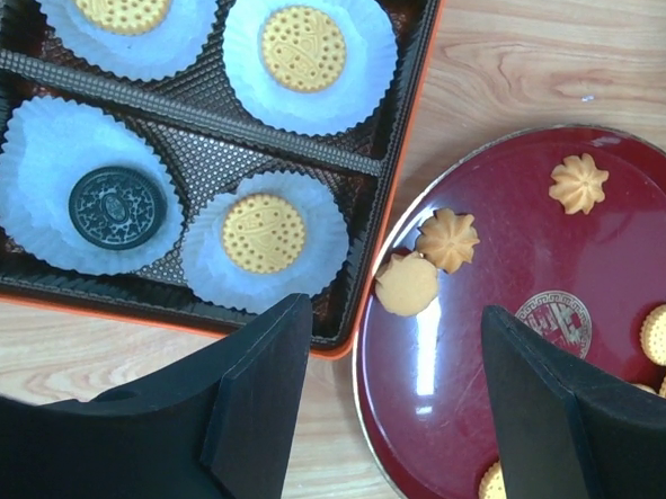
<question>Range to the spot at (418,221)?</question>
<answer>It's roughly 315 mm from the lens.</answer>
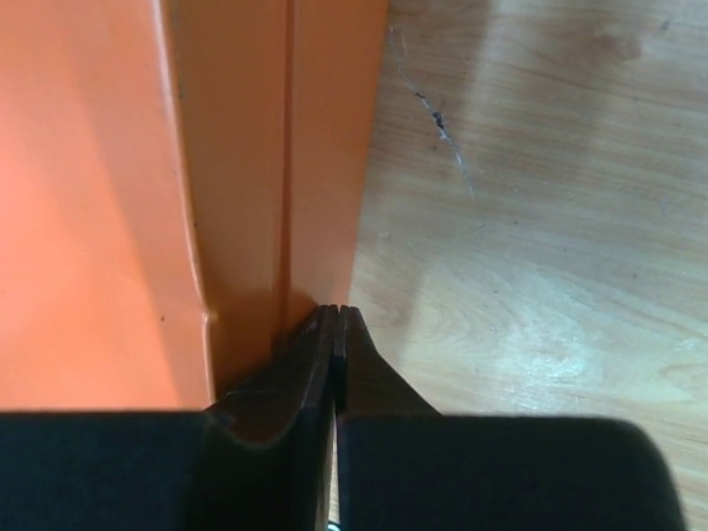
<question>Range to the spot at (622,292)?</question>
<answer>It's roughly 145 mm from the lens.</answer>
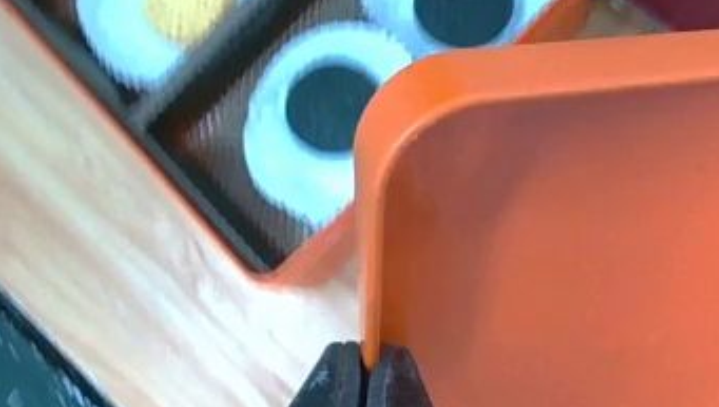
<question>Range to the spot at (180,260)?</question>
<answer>It's roughly 463 mm from the lens.</answer>
